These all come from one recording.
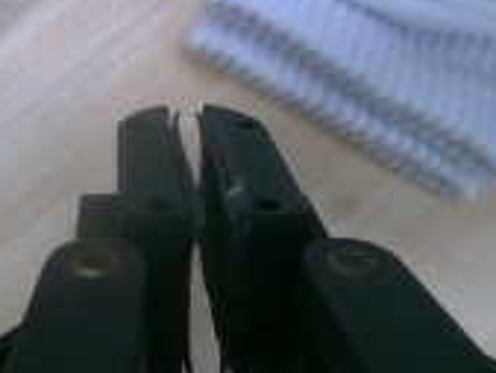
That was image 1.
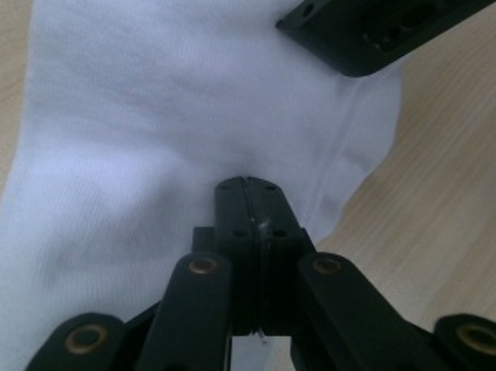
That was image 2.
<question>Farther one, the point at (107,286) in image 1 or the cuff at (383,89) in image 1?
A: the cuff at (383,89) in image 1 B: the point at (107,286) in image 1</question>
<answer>A</answer>
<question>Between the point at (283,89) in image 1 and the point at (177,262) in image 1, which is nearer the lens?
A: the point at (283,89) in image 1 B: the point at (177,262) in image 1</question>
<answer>B</answer>
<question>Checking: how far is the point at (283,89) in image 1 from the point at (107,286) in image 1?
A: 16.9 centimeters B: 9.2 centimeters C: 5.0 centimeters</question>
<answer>B</answer>
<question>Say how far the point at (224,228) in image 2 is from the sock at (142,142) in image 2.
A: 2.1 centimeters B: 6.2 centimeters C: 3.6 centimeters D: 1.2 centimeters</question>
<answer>C</answer>
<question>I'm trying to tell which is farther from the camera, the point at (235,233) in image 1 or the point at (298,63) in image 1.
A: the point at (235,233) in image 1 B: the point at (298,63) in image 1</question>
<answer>B</answer>
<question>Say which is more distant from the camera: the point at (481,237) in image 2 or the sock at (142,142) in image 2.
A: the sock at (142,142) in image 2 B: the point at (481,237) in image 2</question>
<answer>B</answer>
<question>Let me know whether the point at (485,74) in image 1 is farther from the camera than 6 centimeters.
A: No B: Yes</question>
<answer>B</answer>
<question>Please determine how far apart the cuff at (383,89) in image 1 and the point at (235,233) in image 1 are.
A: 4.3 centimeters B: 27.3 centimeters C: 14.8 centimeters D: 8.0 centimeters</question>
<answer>D</answer>
